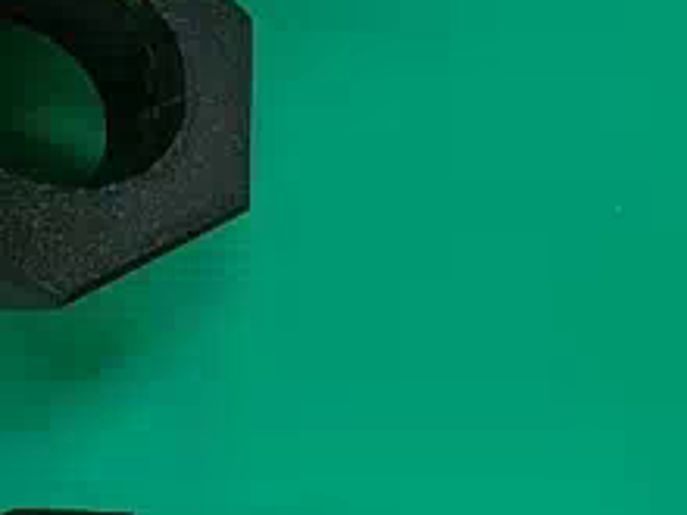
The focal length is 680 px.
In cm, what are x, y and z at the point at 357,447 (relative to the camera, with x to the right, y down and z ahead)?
(0.8, 9.6, 34.5)

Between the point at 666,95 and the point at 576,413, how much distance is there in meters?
0.250

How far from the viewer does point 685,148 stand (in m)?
0.486

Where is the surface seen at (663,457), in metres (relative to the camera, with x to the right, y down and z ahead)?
(0.236, 0.149, 0.465)

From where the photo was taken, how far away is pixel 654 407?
0.461m

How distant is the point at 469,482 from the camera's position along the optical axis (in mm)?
378

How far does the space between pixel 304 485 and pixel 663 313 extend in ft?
0.975

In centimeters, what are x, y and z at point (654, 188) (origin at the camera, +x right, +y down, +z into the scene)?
(22.8, -5.1, 46.6)

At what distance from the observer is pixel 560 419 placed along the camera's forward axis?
1.361 feet

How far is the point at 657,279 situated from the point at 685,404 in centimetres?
10.3

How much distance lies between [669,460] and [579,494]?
10.1cm

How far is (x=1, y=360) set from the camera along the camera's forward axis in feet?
0.905

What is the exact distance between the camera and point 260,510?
1.048ft

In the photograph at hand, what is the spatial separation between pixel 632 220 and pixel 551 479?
0.189 m

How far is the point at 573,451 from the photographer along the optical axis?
419 mm

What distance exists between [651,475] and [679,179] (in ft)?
0.735

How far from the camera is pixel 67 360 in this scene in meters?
0.286

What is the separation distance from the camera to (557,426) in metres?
0.414
